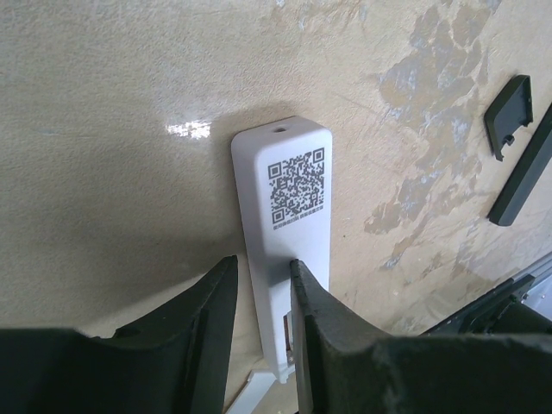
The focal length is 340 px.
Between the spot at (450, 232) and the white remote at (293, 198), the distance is 212 millimeters.
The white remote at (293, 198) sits 128 millimeters from the camera.
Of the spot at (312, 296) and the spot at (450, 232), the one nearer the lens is the spot at (312, 296).
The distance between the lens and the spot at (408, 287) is 291 millimeters.
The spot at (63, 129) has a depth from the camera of 94 millimeters.
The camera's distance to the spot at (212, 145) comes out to 122 millimeters.
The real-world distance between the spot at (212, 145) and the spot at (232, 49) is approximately 33 millimeters.
